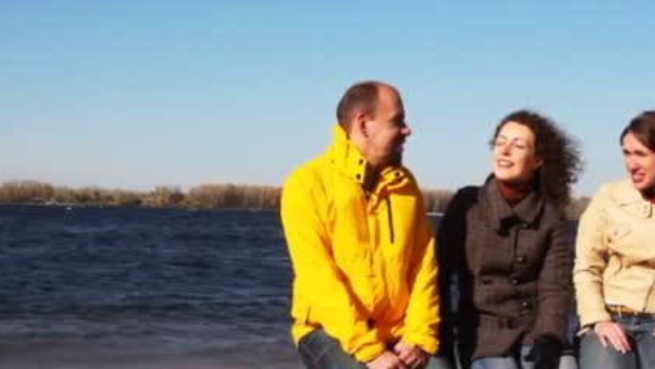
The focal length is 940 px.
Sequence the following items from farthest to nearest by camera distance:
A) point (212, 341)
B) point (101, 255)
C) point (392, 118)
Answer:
point (101, 255) > point (212, 341) > point (392, 118)

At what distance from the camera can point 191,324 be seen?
10.7 m

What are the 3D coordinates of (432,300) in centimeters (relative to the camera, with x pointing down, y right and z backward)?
(58, 53, -469)

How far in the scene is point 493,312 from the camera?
4913 mm

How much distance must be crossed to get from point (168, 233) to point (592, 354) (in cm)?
3121

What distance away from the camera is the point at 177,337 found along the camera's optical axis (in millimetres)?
9641

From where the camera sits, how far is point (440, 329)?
199 inches

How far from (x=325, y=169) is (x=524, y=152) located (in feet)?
3.35

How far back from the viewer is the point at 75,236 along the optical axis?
29696mm

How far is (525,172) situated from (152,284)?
11304 millimetres

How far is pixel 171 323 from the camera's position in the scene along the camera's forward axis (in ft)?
35.3

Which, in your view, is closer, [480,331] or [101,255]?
[480,331]

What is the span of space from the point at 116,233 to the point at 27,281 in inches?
726

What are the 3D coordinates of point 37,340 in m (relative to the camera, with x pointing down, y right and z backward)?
(1.52, -2.82, -9.18)

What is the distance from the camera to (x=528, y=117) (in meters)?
4.87

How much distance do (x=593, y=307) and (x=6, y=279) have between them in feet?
40.5

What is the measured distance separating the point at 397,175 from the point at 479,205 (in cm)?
58

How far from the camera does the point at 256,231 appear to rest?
131ft

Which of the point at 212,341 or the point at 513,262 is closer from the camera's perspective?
the point at 513,262

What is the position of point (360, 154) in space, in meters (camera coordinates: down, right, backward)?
(-0.15, 0.16, -4.56)

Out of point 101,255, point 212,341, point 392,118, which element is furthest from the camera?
point 101,255

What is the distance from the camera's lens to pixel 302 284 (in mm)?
4659
